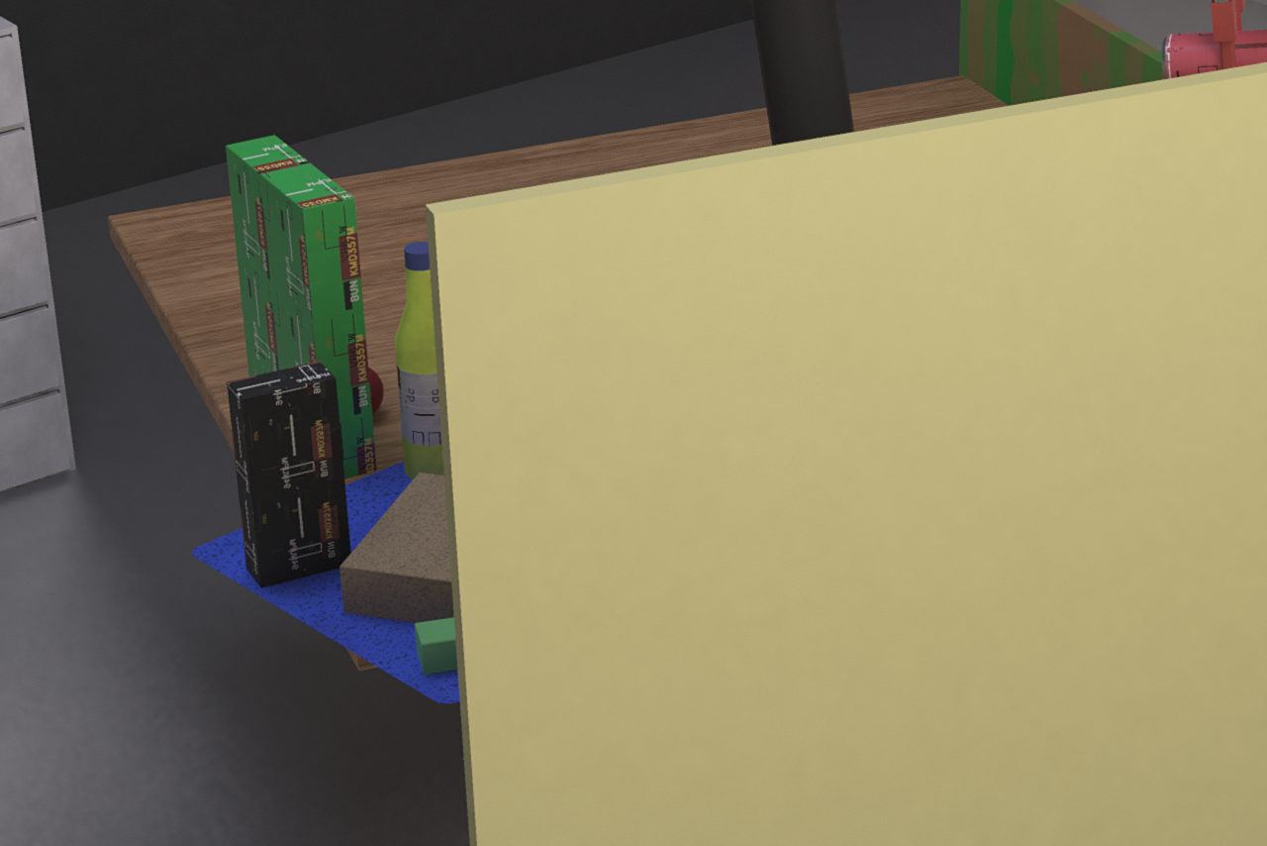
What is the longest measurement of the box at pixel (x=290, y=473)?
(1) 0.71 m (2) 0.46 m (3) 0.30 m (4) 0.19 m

(4)

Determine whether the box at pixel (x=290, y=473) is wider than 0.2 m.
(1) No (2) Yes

(1)

